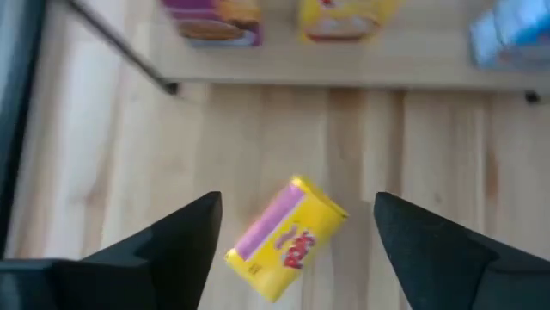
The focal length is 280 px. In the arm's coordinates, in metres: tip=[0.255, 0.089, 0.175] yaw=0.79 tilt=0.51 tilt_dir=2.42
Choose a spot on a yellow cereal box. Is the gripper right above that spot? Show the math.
Yellow cereal box: at (302, 218)
Where the gripper would land: (297, 205)
Error right in the picture ≈ 0.003 m
Error up in the picture ≈ -0.008 m
Picture right, in the arm's axes = (cos(yaw), sin(yaw)) = (cos(0.79), sin(0.79)) = (0.704, 0.710)
Picture up, in the arm's axes = (-sin(yaw), cos(yaw)) = (-0.710, 0.704)
Move = error right · picture right + error up · picture up = 0.003 · (0.704, 0.710) + (-0.008) · (-0.710, 0.704) = (0.008, -0.004) m
New position = tip + move = (0.255, 0.089) + (0.008, -0.004) = (0.263, 0.085) m
Length of the move = √(0.008² + (-0.004)²) = 0.009 m
Lined up (within 0.02 m)? 0.009 < 0.02, so yes
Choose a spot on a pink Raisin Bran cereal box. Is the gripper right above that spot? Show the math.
Pink Raisin Bran cereal box: at (216, 22)
Where the gripper would land: (297, 205)
Error right in the picture ≈ -0.064 m
Error up in the picture ≈ 0.152 m
Picture right, in the arm's axes = (cos(yaw), sin(yaw)) = (cos(0.79), sin(0.79)) = (0.704, 0.710)
Picture up, in the arm's axes = (-sin(yaw), cos(yaw)) = (-0.710, 0.704)
Move = error right · picture right + error up · picture up = -0.064 · (0.704, 0.710) + 0.152 · (-0.710, 0.704) = (-0.153, 0.062) m
New position = tip + move = (0.255, 0.089) + (-0.153, 0.062) = (0.102, 0.151) m
Length of the move = √((-0.153)² + 0.062²) = 0.165 m
Lined up (within 0.02 m)? 0.165 ≥ 0.02, so no
